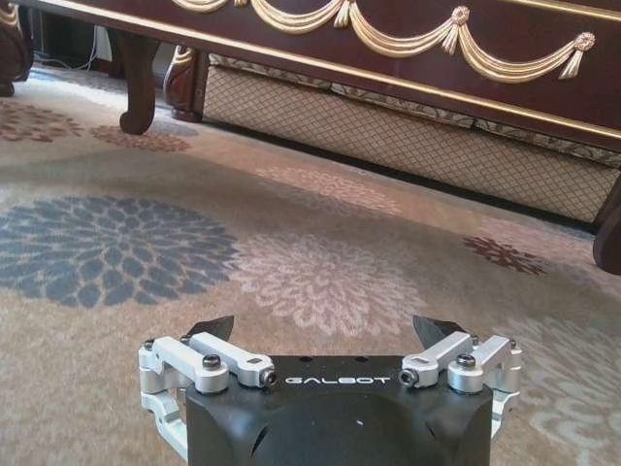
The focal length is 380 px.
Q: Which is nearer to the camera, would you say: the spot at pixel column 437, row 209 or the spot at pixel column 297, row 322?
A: spot at pixel column 297, row 322
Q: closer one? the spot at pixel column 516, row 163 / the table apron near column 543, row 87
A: table apron near column 543, row 87
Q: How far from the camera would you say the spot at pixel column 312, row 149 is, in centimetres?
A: 160
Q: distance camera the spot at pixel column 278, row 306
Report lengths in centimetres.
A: 53
